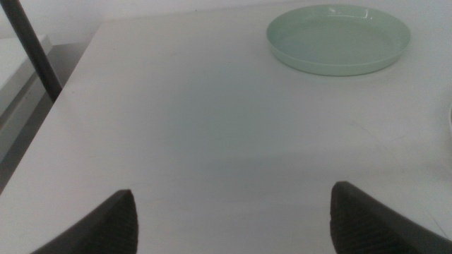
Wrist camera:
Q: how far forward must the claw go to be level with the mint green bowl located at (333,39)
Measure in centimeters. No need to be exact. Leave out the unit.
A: 36
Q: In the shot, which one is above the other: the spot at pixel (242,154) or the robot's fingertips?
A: The spot at pixel (242,154).
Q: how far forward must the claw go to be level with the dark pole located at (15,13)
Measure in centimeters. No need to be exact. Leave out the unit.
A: 28
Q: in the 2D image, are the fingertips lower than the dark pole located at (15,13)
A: Yes.
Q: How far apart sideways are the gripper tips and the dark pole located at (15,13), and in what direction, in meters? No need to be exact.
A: left 0.24
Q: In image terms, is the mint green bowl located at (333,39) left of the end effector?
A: No.
